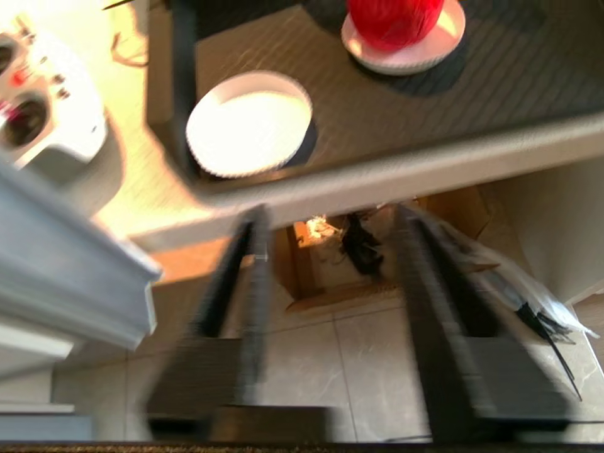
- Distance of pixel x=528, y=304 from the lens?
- 39.6 in
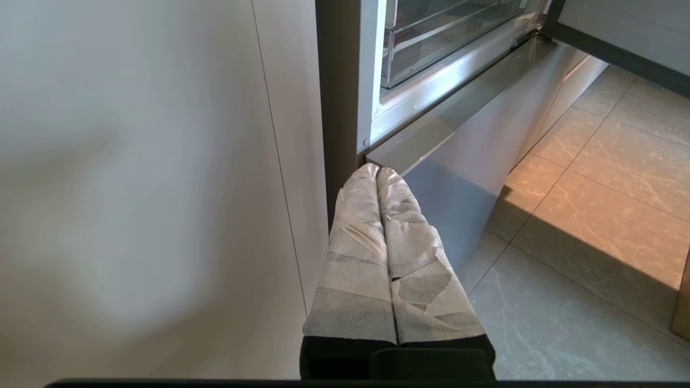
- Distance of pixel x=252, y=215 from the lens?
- 14.5 in
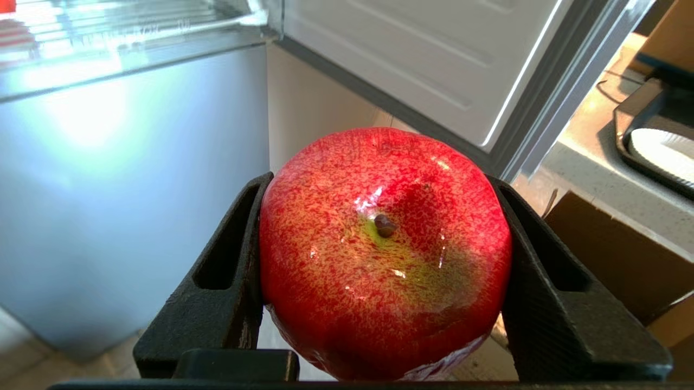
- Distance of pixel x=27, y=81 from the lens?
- 17.8 in
